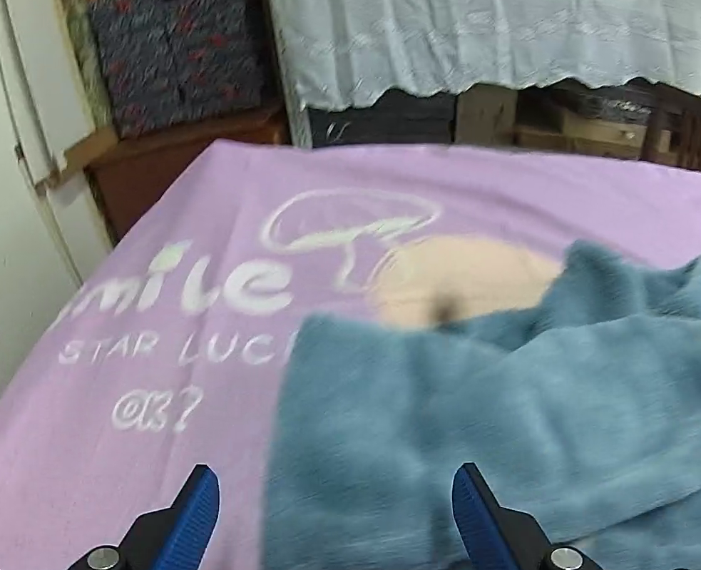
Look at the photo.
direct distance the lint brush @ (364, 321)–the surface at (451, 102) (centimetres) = Lint brush not found.
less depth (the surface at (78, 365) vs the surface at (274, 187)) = surface at (78, 365)
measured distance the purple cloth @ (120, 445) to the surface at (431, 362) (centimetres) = 16.7
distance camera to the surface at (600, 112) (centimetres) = 95.7
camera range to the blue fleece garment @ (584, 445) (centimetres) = 14.4
